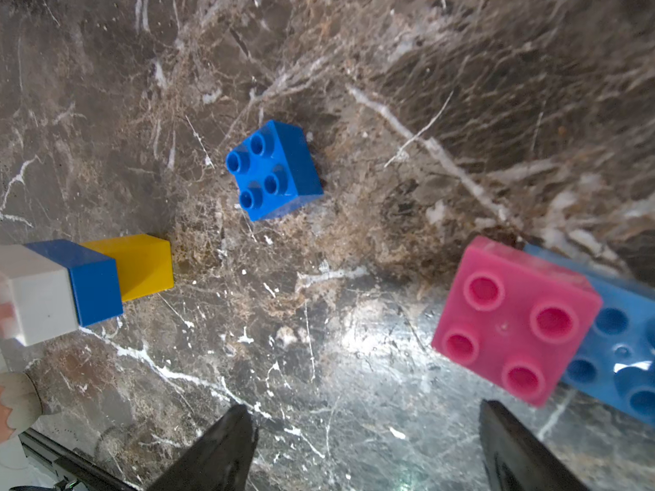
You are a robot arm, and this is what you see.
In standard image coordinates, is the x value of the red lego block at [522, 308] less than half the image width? No
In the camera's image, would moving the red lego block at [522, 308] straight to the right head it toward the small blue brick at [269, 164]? No
